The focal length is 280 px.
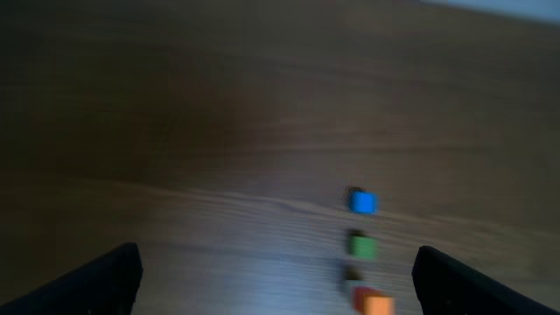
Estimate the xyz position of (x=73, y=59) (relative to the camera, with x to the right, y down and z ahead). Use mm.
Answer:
(-299, -147, 421)

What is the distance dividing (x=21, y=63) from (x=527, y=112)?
81.5 cm

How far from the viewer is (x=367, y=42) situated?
19.09 inches

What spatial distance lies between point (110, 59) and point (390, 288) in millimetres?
529

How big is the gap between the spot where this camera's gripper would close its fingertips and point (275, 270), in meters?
0.31

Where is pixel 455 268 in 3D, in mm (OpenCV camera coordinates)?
(48, 29, 75)

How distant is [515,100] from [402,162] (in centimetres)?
25.3

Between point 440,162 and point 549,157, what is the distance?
0.20m

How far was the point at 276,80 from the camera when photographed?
17.73 inches

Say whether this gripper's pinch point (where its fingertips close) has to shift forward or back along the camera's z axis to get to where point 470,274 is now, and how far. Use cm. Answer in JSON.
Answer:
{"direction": "back", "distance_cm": 2.5}

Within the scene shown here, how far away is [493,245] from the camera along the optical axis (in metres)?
0.42

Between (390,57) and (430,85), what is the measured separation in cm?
8.2

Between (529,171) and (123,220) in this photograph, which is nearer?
(123,220)

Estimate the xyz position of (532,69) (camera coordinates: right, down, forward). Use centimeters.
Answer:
(46.8, -16.0, 50.9)

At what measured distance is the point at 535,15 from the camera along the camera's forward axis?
1.688ft

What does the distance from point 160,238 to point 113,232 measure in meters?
0.06

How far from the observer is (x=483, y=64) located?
500 mm

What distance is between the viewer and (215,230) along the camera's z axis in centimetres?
38.8

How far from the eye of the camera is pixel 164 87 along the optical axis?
0.43 metres

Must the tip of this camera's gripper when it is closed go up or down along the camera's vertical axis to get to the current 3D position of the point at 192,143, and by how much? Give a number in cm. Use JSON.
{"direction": "up", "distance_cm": 5.8}

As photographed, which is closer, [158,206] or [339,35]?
[158,206]

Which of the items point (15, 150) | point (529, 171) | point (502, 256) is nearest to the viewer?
point (15, 150)

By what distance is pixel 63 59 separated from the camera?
419mm

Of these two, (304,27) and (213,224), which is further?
(304,27)

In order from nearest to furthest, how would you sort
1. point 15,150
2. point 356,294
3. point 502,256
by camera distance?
point 356,294
point 15,150
point 502,256

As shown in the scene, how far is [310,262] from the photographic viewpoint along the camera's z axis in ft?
1.28

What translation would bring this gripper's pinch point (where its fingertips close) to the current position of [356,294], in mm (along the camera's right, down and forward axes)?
(105, 137, 261)
